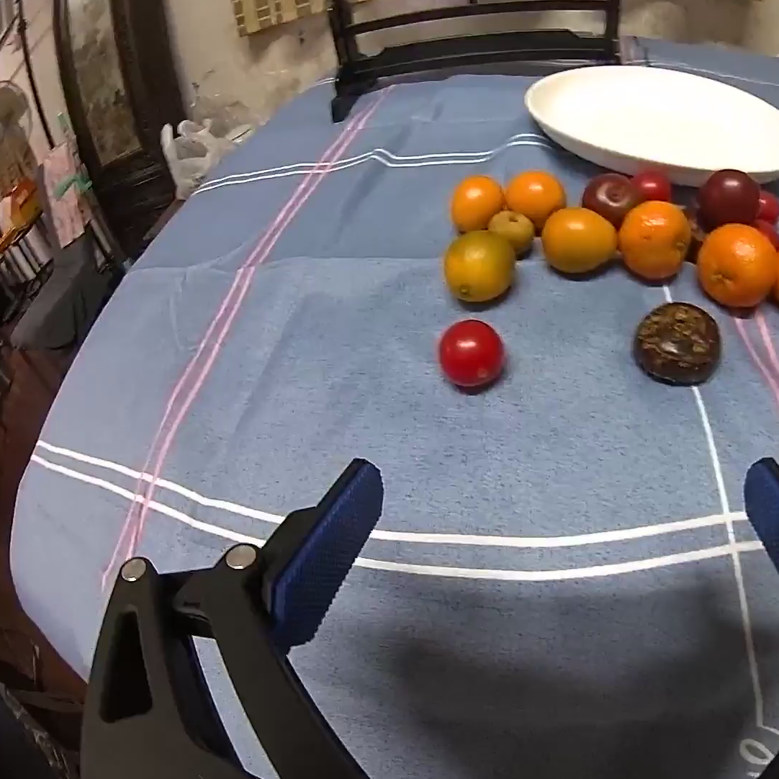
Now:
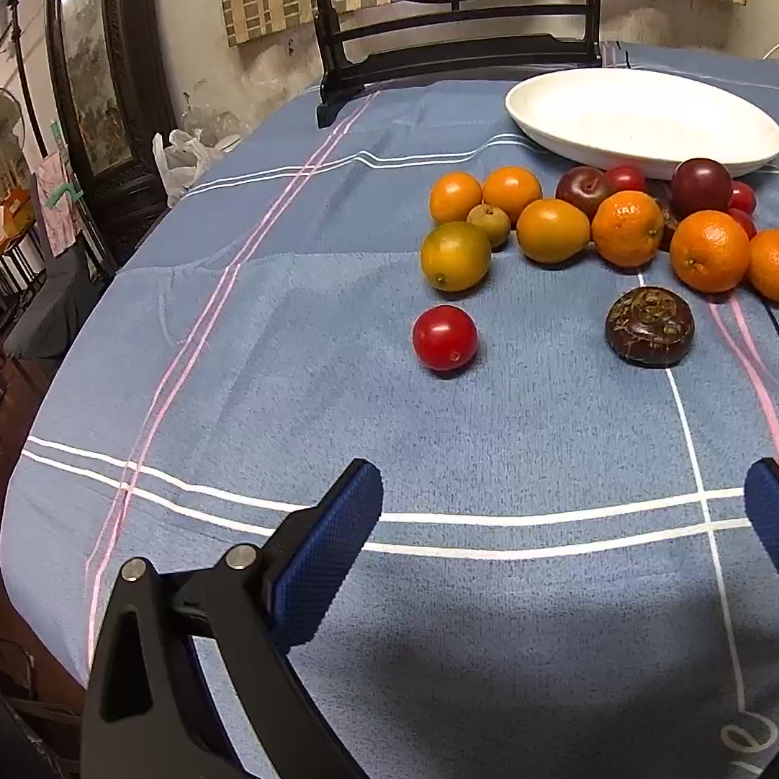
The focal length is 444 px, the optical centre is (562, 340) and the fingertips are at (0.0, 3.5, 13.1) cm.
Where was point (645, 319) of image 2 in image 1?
[674, 337]
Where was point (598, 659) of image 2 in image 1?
[627, 678]
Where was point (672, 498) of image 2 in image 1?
[699, 519]
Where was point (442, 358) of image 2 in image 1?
[469, 374]
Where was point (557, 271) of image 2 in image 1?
[583, 281]
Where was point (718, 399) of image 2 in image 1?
[745, 418]
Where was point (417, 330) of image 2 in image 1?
[443, 344]
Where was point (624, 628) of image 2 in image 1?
[651, 648]
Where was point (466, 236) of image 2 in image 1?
[491, 246]
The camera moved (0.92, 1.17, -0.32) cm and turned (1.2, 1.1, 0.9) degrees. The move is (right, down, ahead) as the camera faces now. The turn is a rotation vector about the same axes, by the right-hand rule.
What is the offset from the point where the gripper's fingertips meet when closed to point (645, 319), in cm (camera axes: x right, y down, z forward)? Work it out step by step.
Same point in image 1: (674, 337)
Lens distortion: small
Corrected for the turn = (674, 337) rotated by (-1.2, -1.1, -0.9) degrees = (665, 345)
Shift in y = 345 - 319 = 26 px
Pixels from centre = 345 - 340 = 5 px
Depth = (focal length · move down - pixels from centre · move ahead) / shift = (444 · 1.17 - 5 · (-0.32)) / 26 = (519.48 - (-1.6)) / 26 = 521.08 / 26 = 20.0 cm
Right of the camera = (x - centre x) · depth / focal length = (645 - 562) · 20.0 / 444 = 3.7 cm
Down from the camera = (y - centre y) · depth / focal length = (319 - 340) · 20.0 / 444 = -0.9 cm
Offset = (right, down, depth) - fingertips = (3.7, -0.9, 20.0) - (0.0, 3.5, 13.1) = (3.7, -4.4, 6.9) cm
If I closed now, would that point be between the fingertips? no
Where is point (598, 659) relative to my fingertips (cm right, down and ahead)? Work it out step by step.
Same point in image 1: (627, 678)
Lens distortion: too large to triangulate
Depth by eye ≈ 12.1 cm
Right of the camera ≈ 1.2 cm
Down from the camera ≈ 10.8 cm
Offset = (right, down, depth) - fingertips = (1.2, 10.8, 12.1) - (0.0, 3.5, 13.1) = (1.2, 7.3, -1.0) cm
If I closed now, would that point be between the fingertips? no
